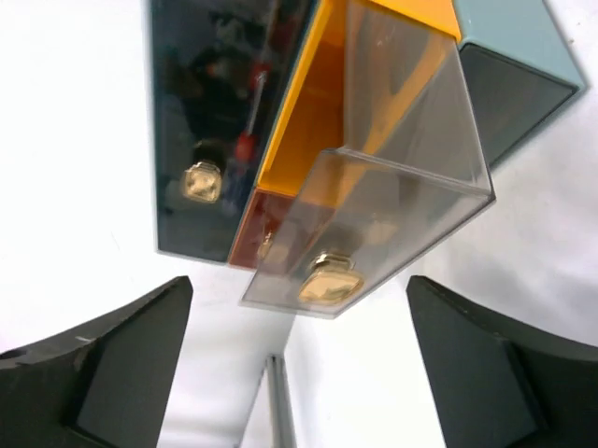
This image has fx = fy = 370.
Range to the spot at (576, 194)? [cm] Reply in plain English.
The range from the camera to the spot at (576, 194) is 19.2 centimeters.
i need the depth for the spot at (463, 166)
[cm] Reply in plain English.
Seen from the camera, the spot at (463, 166) lies at a depth of 13.9 centimeters.
Tell which is farther away: the spot at (204, 54) or the spot at (252, 404). Reply in plain English.
Checking the spot at (204, 54) against the spot at (252, 404), the farther from the camera turns out to be the spot at (252, 404).
Please tell me whether the spot at (378, 213) or the spot at (550, 47) is farther from the camera. Reply in plain English.
Seen from the camera, of the spot at (378, 213) and the spot at (550, 47) the further one is the spot at (550, 47).
Camera distance of the spot at (344, 159)? [cm] Reply in plain English.
The spot at (344, 159) lies at roughly 12.1 centimeters from the camera.
How far is the spot at (344, 159) located from the spot at (463, 166)? [cm] Reply in plain English.
The spot at (344, 159) and the spot at (463, 166) are 5.1 centimeters apart.
